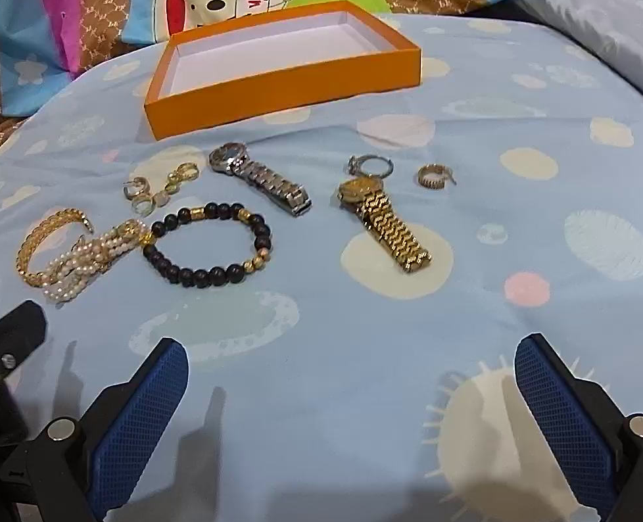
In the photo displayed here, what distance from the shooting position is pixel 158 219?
0.22 m

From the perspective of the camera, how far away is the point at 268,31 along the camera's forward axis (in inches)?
16.14

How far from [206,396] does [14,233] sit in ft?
0.69

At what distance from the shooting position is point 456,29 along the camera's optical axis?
0.39 meters

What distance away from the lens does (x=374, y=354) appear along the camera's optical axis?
0.485 ft

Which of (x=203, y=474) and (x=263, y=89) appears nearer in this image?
(x=203, y=474)

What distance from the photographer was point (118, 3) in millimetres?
518

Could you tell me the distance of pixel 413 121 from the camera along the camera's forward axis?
25.1 centimetres

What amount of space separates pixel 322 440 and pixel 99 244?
5.99 inches

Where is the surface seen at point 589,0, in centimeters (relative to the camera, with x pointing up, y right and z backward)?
(32.9, 34.0, -35.8)

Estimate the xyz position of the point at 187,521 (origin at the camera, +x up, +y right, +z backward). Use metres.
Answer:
(-0.089, -0.047, -0.113)

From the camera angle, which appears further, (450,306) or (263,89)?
(263,89)

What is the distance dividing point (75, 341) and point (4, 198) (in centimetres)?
20.7

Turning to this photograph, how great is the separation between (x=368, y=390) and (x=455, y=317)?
0.04 metres

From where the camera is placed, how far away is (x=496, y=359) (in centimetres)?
13.8

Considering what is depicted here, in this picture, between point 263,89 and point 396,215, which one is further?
point 263,89

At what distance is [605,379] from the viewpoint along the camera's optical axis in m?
0.12
